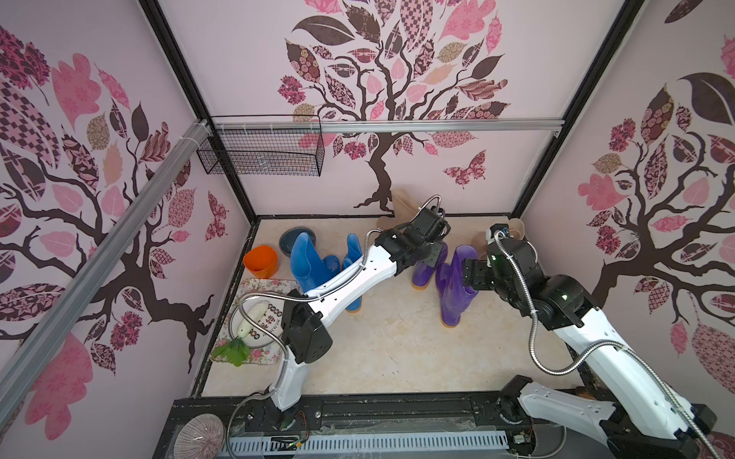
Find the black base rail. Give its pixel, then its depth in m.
(455, 410), 0.768 m
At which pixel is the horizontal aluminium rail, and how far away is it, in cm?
(245, 127), 92.5 cm
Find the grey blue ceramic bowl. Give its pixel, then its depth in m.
(285, 239), 1.077 m
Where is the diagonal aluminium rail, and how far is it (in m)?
(170, 170), 0.725 m
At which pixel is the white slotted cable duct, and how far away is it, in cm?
(239, 447), 70.8 cm
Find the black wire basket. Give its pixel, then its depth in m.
(283, 153), 0.815 m
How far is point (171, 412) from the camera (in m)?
0.758
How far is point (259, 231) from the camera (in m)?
1.186
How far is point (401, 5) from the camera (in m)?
0.710
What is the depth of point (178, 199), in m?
0.804
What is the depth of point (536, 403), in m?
0.599
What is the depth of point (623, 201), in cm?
74.9
